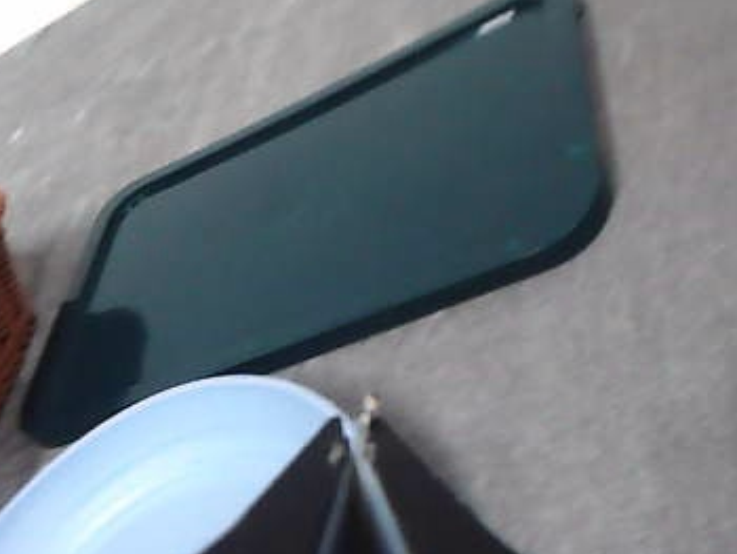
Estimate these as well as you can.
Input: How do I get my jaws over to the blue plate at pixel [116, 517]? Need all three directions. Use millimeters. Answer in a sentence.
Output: Head 84 mm left, 133 mm down and 174 mm forward.
